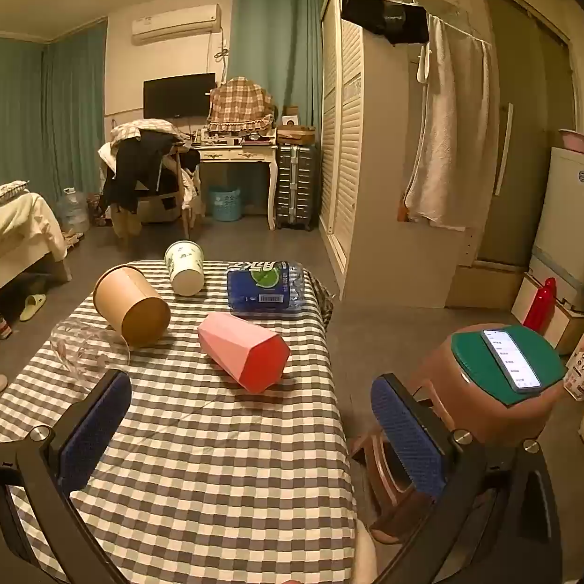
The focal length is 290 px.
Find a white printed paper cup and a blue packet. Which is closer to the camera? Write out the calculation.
White printed paper cup: pixel (183, 257), depth ~ 46.6 cm
Blue packet: pixel (274, 284), depth ~ 40.3 cm
Comparison: 40.3 < 46.6
Closer to the camera: blue packet
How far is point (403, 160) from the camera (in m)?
1.02
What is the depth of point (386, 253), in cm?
123.9
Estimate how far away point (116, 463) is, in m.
0.21
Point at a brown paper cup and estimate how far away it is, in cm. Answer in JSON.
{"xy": [126, 299], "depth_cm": 32.8}
